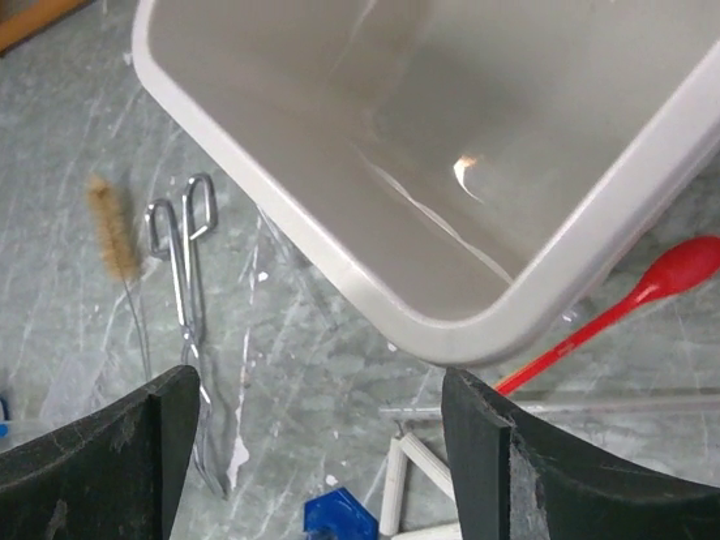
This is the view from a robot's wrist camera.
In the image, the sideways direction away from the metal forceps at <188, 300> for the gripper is right.
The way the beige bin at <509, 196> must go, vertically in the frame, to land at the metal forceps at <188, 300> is down.
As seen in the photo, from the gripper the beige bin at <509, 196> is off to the right.
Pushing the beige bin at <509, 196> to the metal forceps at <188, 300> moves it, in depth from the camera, farther
